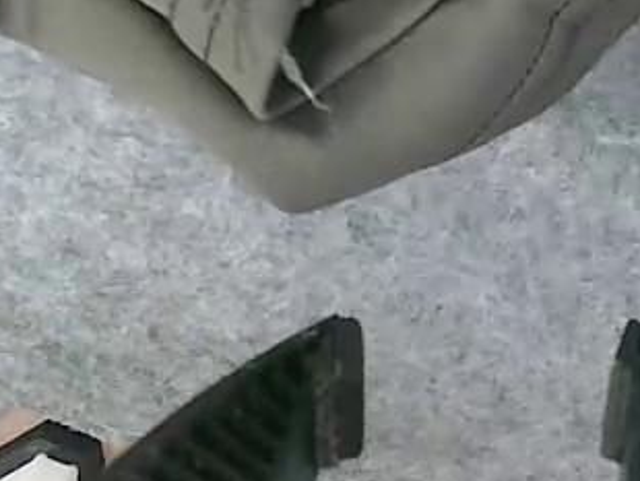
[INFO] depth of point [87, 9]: 7 in.
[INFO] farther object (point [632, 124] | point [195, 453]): Point [632, 124].
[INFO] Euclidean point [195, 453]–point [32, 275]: 5 in.
